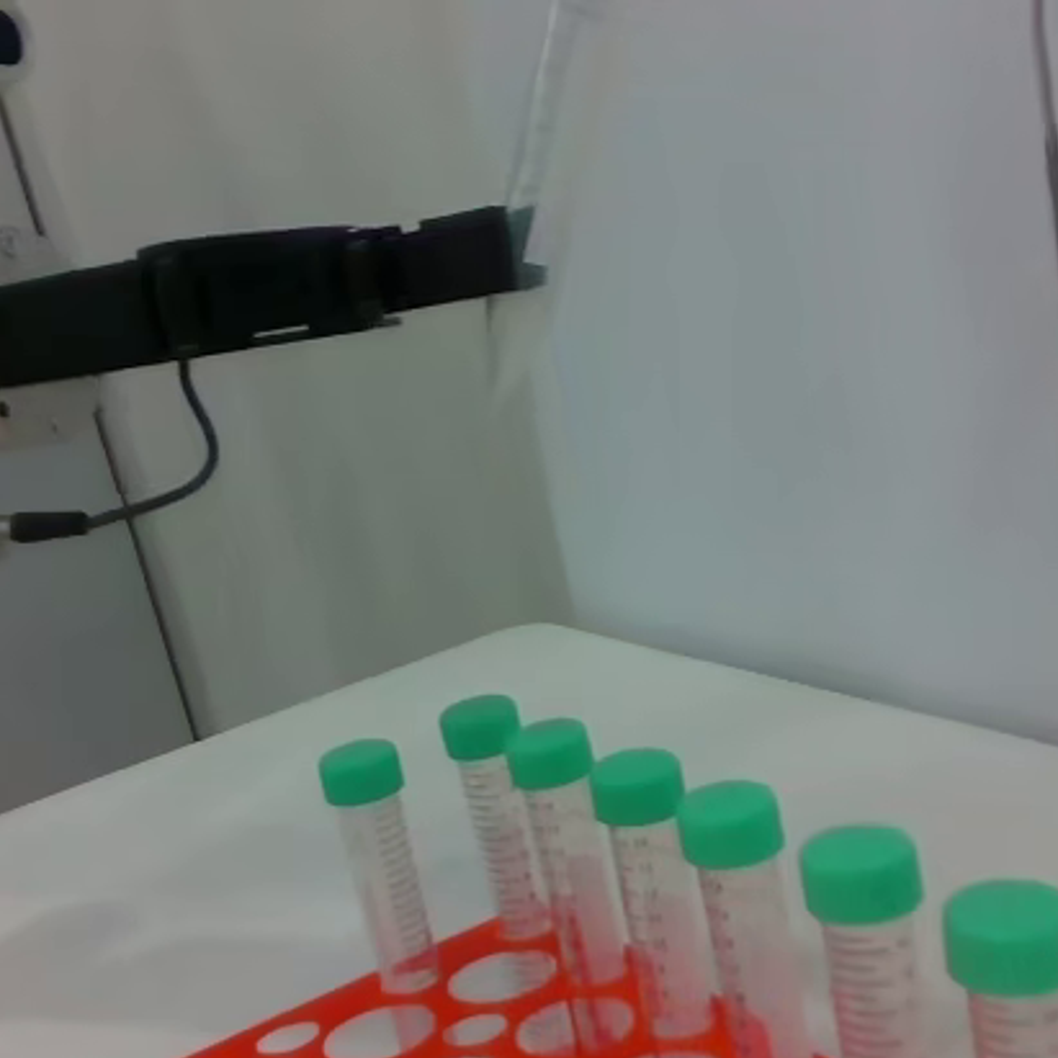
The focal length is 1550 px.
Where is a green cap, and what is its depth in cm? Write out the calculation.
Location: (1010, 928)
Edges: (1012, 881), (1012, 997)
Span in pixels = 997 - 881 = 116 px
Physical span: about 2.1 cm
Distance = focal length * physical span / span in pixels = 1550 * 2.1 / 116 = 28.1 cm
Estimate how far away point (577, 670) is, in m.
0.856
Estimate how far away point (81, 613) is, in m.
2.065
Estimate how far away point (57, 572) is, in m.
2.041
